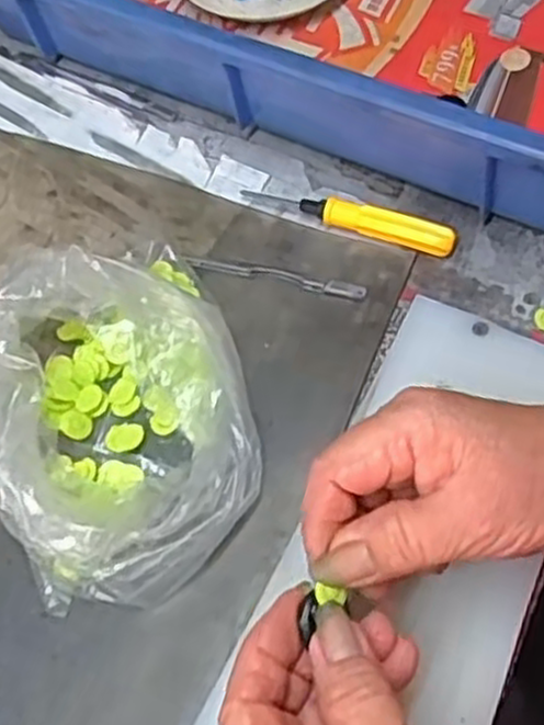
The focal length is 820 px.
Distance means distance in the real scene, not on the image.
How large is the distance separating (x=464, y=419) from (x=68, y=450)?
0.188m

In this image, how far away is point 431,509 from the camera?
0.276 meters

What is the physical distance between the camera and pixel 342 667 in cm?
26.9

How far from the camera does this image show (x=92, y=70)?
498 mm

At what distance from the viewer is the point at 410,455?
0.921ft

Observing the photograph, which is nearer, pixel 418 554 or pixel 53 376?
pixel 418 554

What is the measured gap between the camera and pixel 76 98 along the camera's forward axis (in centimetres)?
49.4

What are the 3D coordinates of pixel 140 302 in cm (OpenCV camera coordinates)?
(-5.9, -2.9, 38.4)

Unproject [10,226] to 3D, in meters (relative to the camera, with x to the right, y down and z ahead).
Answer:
(-0.141, -0.076, 0.455)

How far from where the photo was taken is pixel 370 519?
285 mm

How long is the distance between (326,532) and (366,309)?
0.144 m

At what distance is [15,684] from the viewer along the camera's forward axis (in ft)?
1.142

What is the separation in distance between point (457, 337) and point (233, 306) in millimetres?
111

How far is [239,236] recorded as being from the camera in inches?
17.03

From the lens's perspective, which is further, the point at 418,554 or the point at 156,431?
the point at 156,431

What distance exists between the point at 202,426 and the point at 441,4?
31.4 centimetres

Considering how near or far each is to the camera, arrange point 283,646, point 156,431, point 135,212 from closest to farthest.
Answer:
point 283,646 < point 156,431 < point 135,212

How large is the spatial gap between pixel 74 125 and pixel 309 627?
329 millimetres

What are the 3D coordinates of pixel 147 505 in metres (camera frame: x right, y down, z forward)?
(-0.048, 0.054, 0.348)

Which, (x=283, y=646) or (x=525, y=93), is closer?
(x=283, y=646)

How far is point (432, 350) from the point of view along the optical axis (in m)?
0.379

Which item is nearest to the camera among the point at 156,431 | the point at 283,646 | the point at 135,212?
the point at 283,646

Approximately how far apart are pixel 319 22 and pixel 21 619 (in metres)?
0.367
